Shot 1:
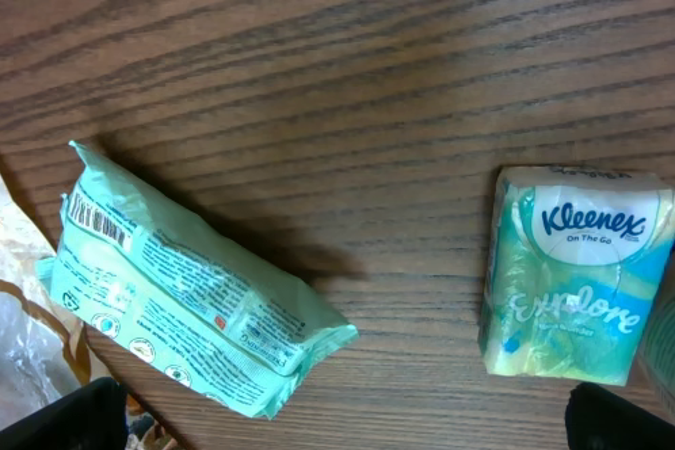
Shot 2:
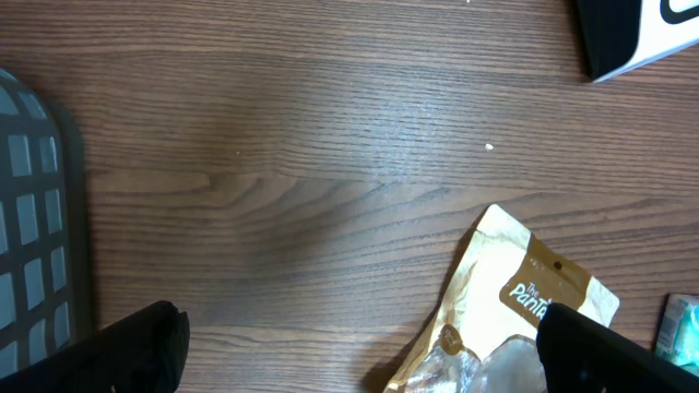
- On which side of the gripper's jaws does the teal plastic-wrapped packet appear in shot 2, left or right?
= right
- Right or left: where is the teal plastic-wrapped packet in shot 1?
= left
